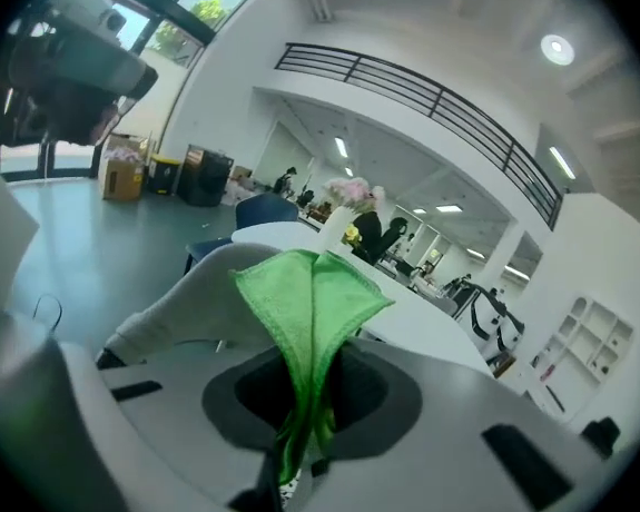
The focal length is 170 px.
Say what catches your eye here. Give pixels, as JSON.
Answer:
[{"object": "green cloth", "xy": [307, 315]}]

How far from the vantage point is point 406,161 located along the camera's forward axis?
9.912 ft

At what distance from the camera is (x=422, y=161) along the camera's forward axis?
266.4cm

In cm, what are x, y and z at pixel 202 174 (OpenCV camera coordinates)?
(-169.9, -118.1, 197.1)

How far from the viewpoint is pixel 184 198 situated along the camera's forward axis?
210.8 cm

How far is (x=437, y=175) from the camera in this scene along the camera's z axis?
2646 mm

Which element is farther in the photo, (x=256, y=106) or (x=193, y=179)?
(x=256, y=106)

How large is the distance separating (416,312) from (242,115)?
399.8 centimetres

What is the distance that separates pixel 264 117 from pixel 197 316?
4.264 metres

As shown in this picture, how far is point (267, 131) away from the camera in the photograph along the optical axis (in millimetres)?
3321

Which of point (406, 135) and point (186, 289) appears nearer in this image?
point (186, 289)

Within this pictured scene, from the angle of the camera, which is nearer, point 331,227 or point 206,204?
point 331,227

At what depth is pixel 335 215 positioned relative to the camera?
492 mm

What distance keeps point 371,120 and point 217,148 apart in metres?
2.747

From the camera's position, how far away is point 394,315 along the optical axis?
523 mm

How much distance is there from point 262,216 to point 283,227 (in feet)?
1.304

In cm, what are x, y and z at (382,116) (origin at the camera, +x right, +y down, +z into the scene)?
(90.3, -198.8, 190.6)

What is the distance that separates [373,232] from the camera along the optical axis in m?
1.787
